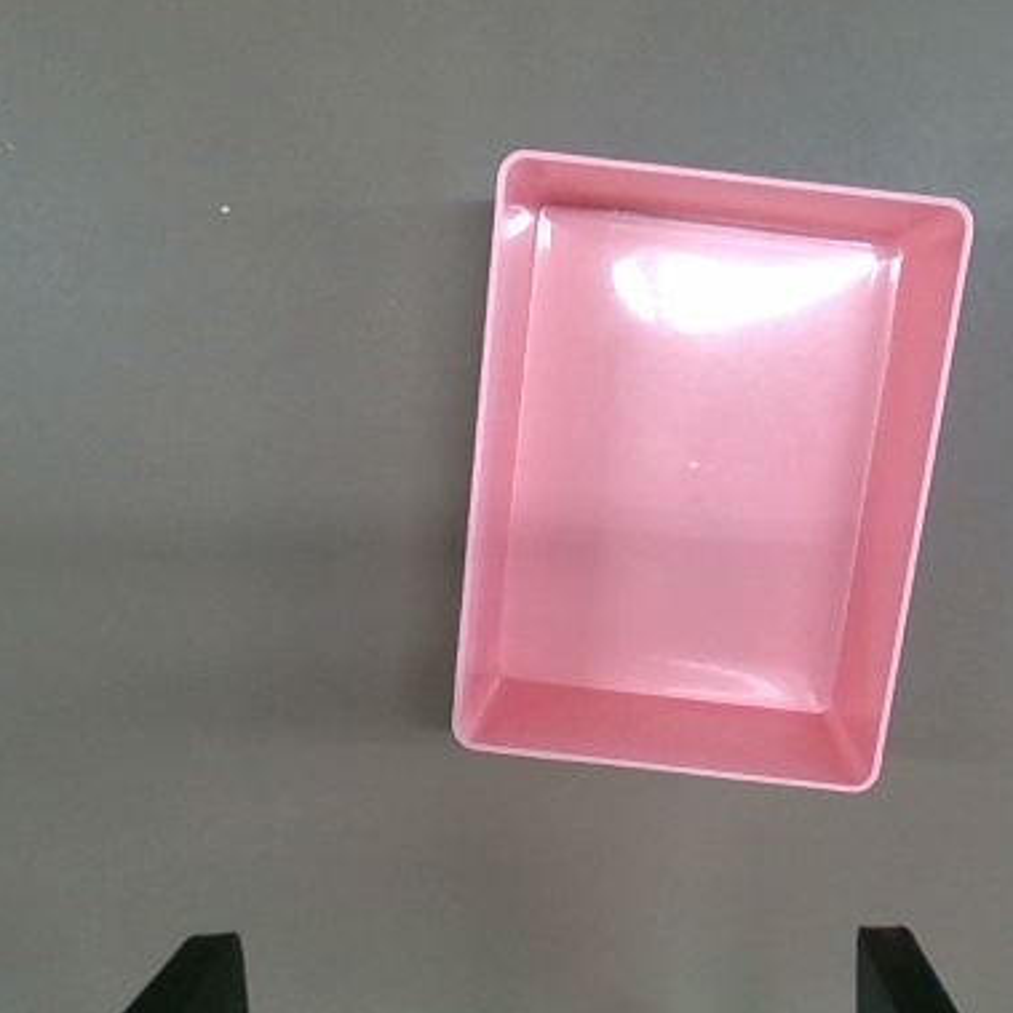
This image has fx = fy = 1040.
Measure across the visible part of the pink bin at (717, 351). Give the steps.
Actual size ~ 32.3 cm
Edge pixels: (670, 768), (738, 176)
Apparent size = sqrt((738 - 670)**2 + (768 - 176)**2) = 596 px
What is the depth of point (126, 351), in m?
0.638
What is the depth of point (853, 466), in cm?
64.1
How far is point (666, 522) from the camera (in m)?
0.653
